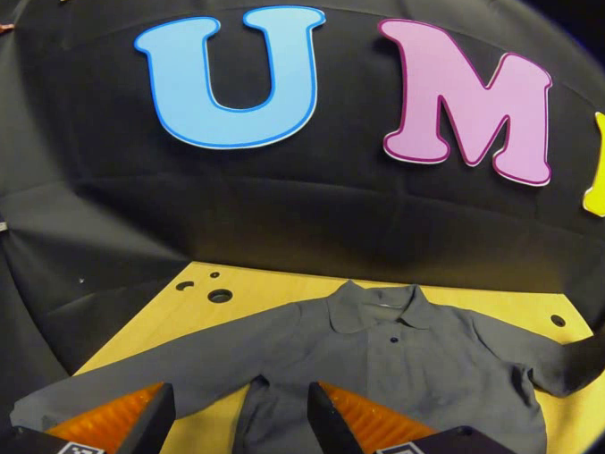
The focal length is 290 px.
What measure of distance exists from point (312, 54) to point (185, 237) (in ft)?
1.700

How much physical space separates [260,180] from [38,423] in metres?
0.587

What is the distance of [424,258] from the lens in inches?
22.52

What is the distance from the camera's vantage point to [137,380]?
310 mm

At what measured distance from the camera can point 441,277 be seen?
0.591 m

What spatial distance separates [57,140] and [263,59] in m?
0.536

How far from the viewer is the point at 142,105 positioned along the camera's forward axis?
1.460 ft

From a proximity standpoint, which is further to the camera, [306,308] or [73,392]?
[306,308]

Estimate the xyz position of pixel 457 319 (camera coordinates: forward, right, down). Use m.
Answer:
(0.486, 0.322, 0.191)

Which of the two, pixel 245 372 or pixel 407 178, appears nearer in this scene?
pixel 245 372

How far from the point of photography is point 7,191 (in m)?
0.414

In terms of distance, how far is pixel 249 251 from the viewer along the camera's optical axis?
2.077 feet

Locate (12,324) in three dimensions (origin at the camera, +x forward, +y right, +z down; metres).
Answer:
(0.394, -0.711, 0.257)

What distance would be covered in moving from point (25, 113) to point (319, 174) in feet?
2.456

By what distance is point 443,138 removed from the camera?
0.425 metres

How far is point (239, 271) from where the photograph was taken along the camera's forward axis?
0.662 meters

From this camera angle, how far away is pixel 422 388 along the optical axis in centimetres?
33.6

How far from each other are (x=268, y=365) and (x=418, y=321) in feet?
0.969

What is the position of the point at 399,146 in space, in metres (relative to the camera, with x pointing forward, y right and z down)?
(0.446, 0.165, -0.154)

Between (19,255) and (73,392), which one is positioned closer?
(73,392)

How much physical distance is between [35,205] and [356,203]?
0.746 meters
